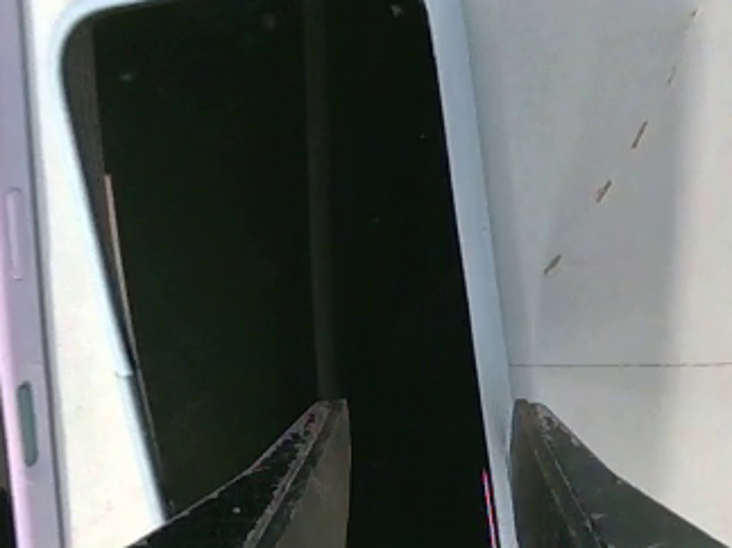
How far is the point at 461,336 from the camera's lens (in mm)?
157

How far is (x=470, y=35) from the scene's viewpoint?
0.15 metres

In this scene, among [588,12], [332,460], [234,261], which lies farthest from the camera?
[234,261]

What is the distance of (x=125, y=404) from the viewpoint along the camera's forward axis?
0.610 feet

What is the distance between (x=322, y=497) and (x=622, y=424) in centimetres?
6.9

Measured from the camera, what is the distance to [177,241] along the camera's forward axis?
0.17 metres

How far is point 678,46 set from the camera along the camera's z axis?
0.14m

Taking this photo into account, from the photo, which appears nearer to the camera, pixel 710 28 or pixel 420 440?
pixel 710 28

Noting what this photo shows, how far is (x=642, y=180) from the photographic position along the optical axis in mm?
148

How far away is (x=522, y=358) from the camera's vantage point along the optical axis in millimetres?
163

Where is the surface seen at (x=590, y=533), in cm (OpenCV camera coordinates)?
(2.3, 2.6, 8.7)

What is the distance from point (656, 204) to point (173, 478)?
111 mm

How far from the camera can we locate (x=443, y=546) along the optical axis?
16.9 centimetres

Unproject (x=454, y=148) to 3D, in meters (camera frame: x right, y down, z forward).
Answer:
(0.015, -0.021, 0.150)

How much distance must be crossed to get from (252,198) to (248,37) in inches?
1.10

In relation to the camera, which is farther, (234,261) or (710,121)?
(234,261)

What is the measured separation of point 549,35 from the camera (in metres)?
0.15

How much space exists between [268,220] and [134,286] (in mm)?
33

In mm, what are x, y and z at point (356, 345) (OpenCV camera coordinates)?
(-1, 13, 164)

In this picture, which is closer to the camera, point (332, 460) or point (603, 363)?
point (332, 460)

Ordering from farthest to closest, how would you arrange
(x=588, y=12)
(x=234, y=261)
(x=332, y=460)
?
(x=234, y=261) > (x=588, y=12) > (x=332, y=460)

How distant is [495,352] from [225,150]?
60mm

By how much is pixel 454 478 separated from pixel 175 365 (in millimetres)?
59
